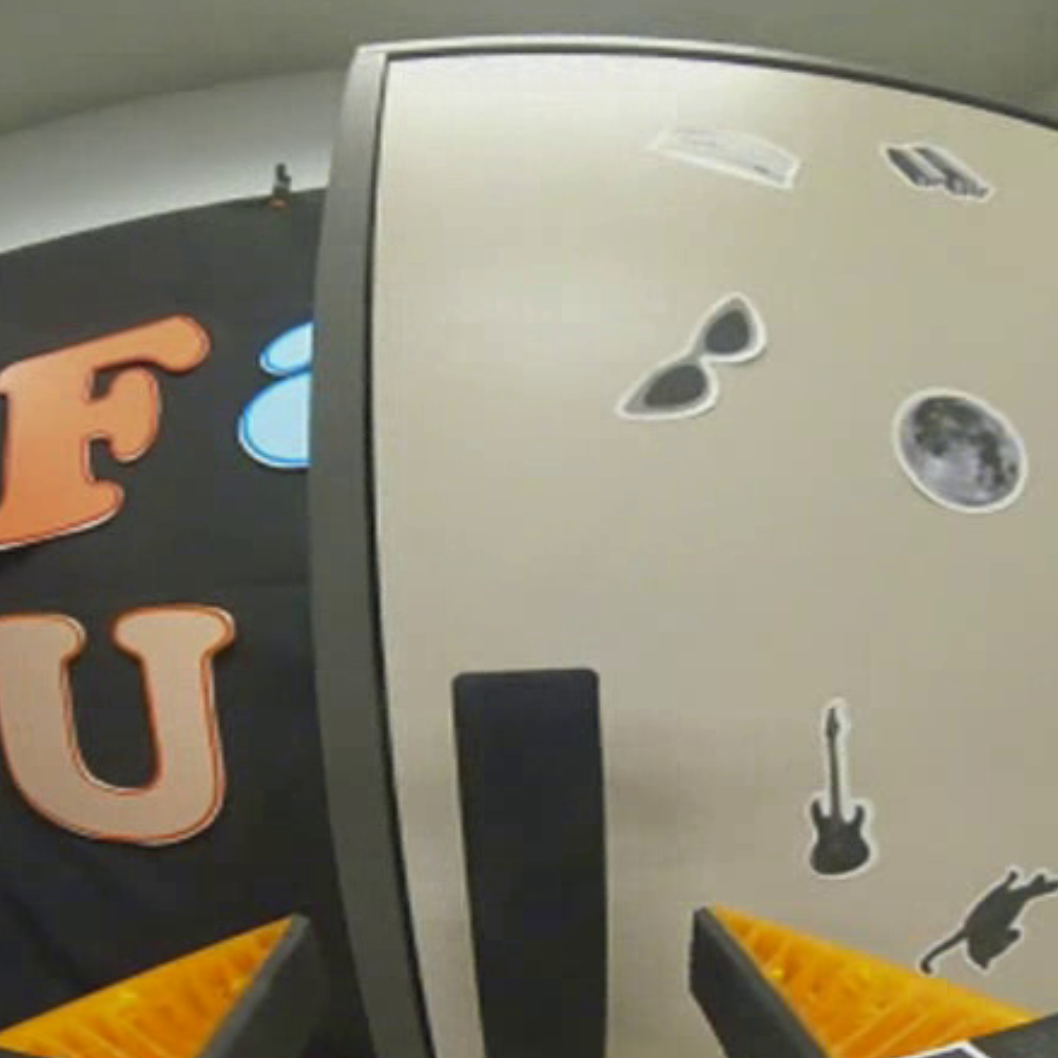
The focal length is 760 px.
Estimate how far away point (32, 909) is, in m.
0.796
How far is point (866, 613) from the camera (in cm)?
20.3
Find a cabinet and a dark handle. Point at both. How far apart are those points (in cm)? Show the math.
Cabinet: at (844, 541), depth ≈ 20.5 cm
Dark handle: at (529, 873), depth ≈ 19.8 cm
Difference in the image plane ≈ 14.0 cm
Depth difference = 20.5 - 19.8 = 0.7 cm
Straight-line distance = √(difference in the image plane² + depth difference²) = √(14.0² + 0.7²) = 14.0 cm
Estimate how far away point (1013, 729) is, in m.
0.198
